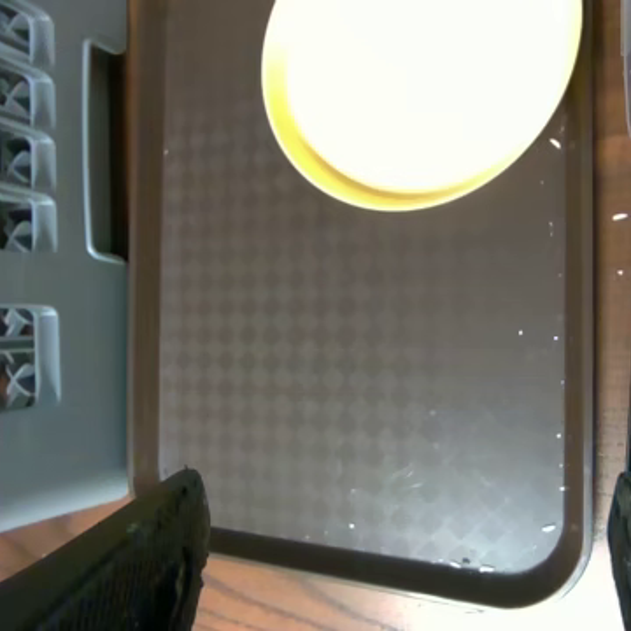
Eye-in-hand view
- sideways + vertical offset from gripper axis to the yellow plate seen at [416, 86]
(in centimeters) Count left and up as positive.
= [-0.7, +5.4]
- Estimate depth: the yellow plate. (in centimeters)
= 32.5
